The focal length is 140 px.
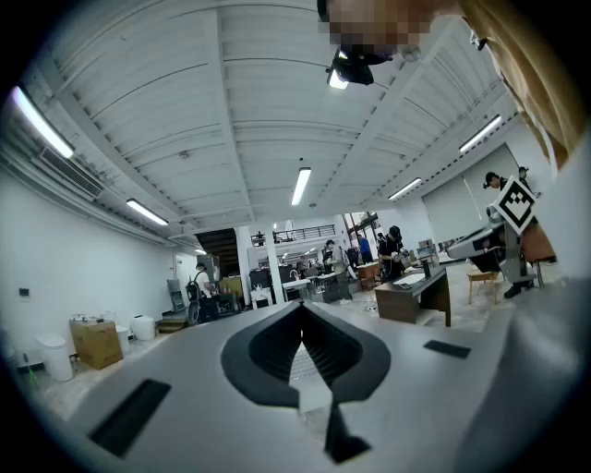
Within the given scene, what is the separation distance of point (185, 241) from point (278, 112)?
4.725m

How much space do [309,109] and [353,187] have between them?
2507 mm

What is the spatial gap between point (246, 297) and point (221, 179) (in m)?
2.932

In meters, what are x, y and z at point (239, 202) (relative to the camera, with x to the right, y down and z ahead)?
(-1.343, -0.743, 3.091)

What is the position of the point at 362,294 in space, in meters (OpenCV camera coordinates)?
(1.840, 1.686, 3.526)

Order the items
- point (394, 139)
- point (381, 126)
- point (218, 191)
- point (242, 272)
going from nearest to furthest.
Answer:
1. point (381, 126)
2. point (394, 139)
3. point (218, 191)
4. point (242, 272)

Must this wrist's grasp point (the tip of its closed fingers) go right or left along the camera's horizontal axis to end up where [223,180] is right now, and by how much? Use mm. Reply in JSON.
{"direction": "left", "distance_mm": 1335}

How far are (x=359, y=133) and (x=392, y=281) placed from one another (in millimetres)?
2147

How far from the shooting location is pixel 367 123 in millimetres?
1566

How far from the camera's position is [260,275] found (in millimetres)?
3689

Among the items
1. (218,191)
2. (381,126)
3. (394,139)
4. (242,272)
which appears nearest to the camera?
(381,126)

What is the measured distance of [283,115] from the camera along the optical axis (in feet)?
4.472

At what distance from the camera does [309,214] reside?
451.1cm

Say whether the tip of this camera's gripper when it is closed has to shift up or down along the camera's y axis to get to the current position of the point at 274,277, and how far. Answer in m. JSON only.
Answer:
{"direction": "down", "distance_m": 1.074}

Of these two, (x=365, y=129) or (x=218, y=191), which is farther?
(x=218, y=191)

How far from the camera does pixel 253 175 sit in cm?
234.5

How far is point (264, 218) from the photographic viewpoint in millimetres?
3972

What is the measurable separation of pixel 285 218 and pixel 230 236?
1.824 metres

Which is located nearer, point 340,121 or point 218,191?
point 340,121

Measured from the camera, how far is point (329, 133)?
172.6cm

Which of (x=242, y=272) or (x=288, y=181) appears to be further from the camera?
(x=242, y=272)

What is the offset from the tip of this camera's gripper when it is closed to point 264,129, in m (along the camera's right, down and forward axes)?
(-0.421, -1.392, 1.402)

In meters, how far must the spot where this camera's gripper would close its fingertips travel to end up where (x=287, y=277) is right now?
3.745

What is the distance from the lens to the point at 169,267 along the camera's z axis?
11.924 ft

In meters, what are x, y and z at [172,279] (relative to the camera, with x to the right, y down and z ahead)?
(-4.149, 1.506, 3.600)

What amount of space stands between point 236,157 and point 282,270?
2.928m

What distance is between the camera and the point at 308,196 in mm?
3486
